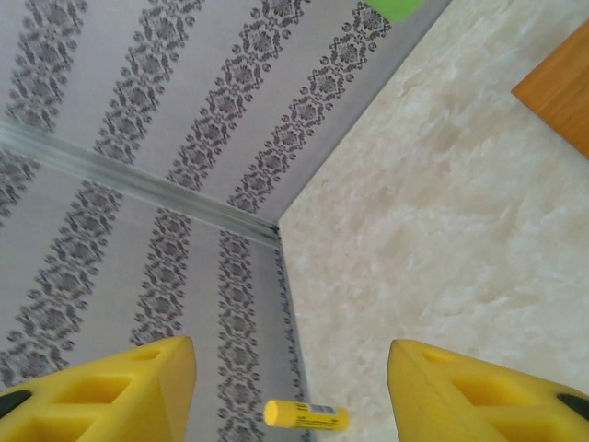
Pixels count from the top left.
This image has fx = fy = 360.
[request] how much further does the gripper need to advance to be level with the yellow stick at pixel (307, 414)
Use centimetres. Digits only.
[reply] 20.0
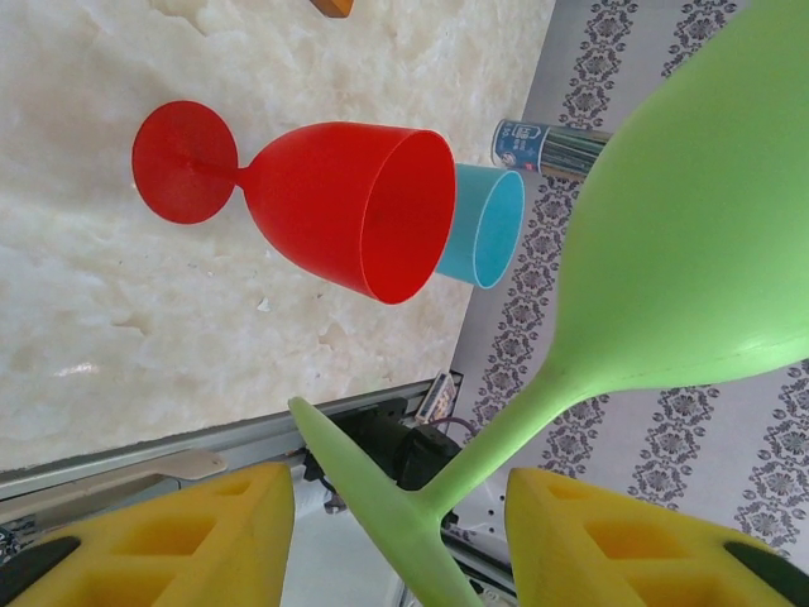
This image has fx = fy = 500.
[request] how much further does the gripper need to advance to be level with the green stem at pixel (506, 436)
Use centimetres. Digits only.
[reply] 1.7
